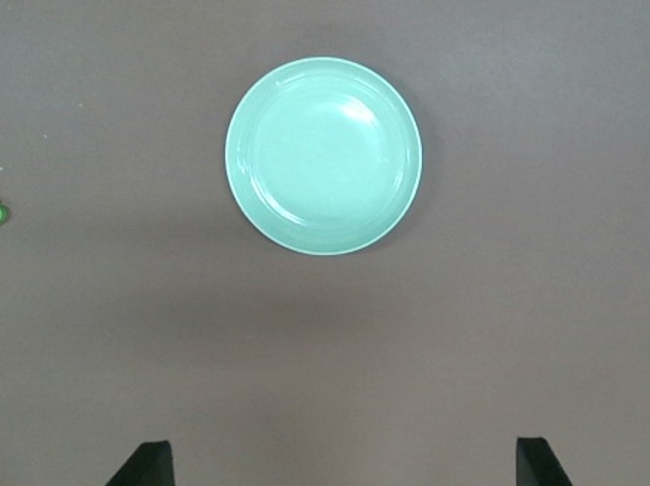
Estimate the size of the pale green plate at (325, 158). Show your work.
True size ≈ 19.9 cm
Opposite edges: (253, 85), (394, 226)
Size in the image = √((394 - 253)² + (226 - 85)²) = 199 px
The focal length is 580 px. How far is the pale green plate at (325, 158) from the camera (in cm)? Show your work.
Distance = focal length × true size / size in the image = 580 × 19.9 / 199 = 58.0 cm
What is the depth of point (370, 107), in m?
0.593
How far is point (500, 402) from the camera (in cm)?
65.7
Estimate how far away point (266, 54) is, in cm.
58.9
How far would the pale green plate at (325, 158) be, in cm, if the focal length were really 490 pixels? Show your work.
Distance = focal length × true size / size in the image = 490 × 19.9 / 199 = 49.0 cm
